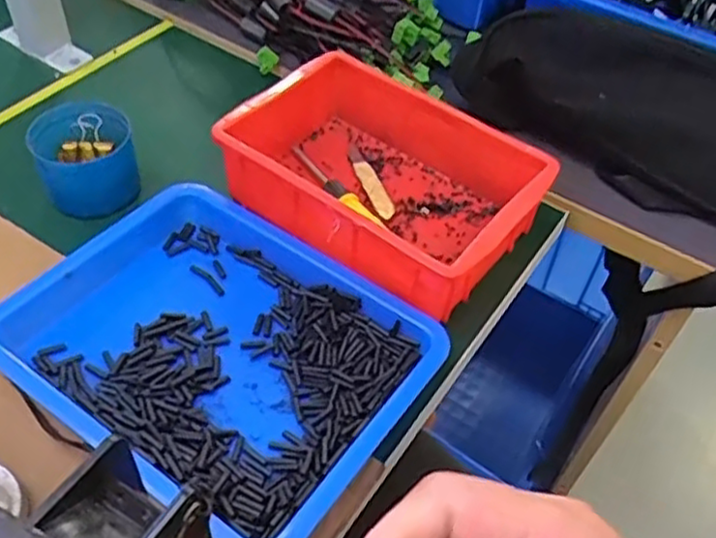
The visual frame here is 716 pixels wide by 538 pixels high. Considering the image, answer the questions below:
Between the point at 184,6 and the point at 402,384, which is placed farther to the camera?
the point at 184,6

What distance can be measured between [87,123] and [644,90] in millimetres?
405

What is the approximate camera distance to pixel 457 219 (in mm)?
508

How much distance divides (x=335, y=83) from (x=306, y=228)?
144mm

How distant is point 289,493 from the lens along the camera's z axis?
357mm

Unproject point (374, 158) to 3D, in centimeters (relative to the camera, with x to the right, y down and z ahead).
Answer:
(1.3, -8.5, 55.2)

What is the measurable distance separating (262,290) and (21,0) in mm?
344

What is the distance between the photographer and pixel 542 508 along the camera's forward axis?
0.225 meters

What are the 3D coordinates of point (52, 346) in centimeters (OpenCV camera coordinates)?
(-17.4, 4.4, 41.0)

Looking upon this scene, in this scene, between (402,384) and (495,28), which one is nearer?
(402,384)

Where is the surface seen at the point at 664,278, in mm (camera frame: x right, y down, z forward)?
(223, 7, 524)

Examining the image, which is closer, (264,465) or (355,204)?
(264,465)

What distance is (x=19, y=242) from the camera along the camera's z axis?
1.545 feet

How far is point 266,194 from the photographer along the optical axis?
471mm

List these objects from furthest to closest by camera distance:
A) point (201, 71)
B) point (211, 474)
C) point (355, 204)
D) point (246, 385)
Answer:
1. point (201, 71)
2. point (355, 204)
3. point (246, 385)
4. point (211, 474)

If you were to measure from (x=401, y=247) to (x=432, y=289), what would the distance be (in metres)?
0.033

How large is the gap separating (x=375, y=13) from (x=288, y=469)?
0.419m

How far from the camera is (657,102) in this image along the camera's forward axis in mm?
545

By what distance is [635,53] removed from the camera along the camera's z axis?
20.26 inches

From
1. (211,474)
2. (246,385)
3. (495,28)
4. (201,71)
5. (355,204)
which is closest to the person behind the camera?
(211,474)

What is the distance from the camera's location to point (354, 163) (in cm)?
54.1

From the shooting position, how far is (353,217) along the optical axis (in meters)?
0.425

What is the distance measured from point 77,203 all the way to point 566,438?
1.708 ft
